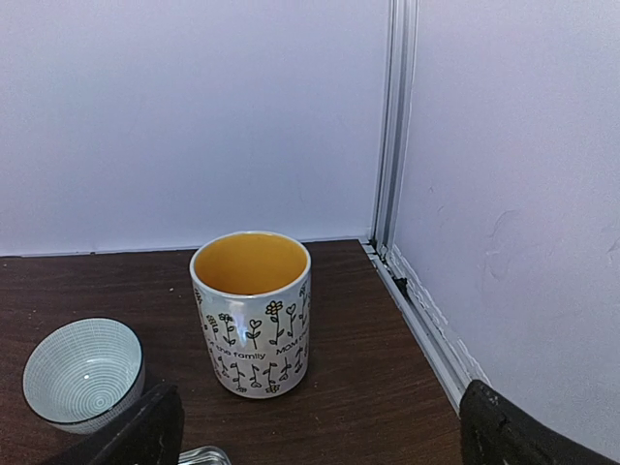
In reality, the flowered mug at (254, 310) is 8.1cm wide.
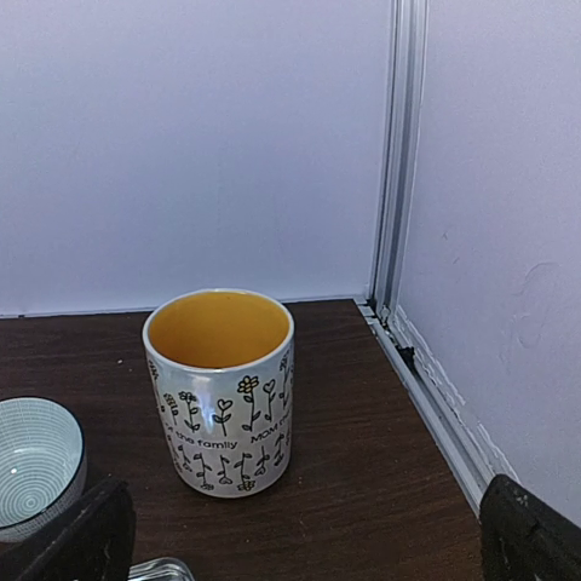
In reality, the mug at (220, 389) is 8.1cm wide.
